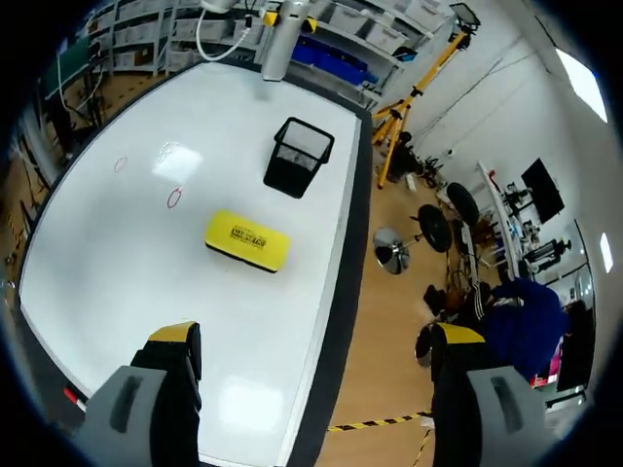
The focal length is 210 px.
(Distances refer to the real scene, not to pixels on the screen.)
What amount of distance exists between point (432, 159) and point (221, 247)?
294.8 cm

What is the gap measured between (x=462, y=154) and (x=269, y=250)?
301.0 centimetres

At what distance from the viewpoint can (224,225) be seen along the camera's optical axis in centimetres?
24.3

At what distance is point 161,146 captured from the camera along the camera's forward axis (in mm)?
269

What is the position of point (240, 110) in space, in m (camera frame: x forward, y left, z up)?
(0.381, 0.173, 0.293)

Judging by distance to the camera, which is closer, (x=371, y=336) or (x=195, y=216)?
(x=195, y=216)

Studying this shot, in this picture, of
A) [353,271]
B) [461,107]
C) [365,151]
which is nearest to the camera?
[353,271]

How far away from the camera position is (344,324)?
0.287m

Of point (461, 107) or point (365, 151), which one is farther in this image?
point (461, 107)

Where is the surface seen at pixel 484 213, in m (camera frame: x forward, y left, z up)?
(2.582, -2.822, 0.414)

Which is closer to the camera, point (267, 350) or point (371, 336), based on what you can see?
point (267, 350)

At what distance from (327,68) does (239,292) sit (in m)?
1.820

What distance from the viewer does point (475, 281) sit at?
1.638 metres

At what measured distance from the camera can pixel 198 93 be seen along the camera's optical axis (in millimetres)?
356

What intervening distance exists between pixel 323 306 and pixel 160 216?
27.3 centimetres

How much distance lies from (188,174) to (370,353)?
1.282 meters

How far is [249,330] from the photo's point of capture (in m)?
0.230

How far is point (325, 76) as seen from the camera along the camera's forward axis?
1.605 metres

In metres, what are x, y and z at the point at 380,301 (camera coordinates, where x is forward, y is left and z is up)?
(1.276, -0.423, -0.419)

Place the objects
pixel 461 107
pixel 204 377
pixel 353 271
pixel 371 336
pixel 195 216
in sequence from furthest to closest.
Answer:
pixel 461 107, pixel 371 336, pixel 353 271, pixel 195 216, pixel 204 377

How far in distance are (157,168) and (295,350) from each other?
1.171ft

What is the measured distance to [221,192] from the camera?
288mm

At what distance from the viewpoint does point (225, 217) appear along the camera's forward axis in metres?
0.247
